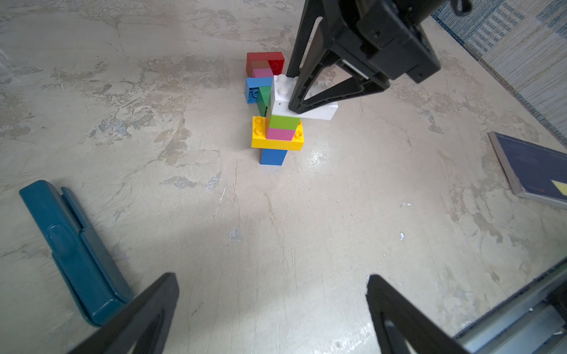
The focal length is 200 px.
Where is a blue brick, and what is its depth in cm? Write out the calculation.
Pixel: (272, 156)
Edge pixels: (261, 156), (284, 158)
Span in pixels = sqrt((284 - 261)^2 + (158 - 156)^2) = 23 px
Physical span: about 3.1 cm
Depth = focal length * physical span / span in pixels = 200 * 3.1 / 23 = 27.0 cm
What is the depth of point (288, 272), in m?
0.223
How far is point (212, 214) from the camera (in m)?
0.238
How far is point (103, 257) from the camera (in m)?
0.183
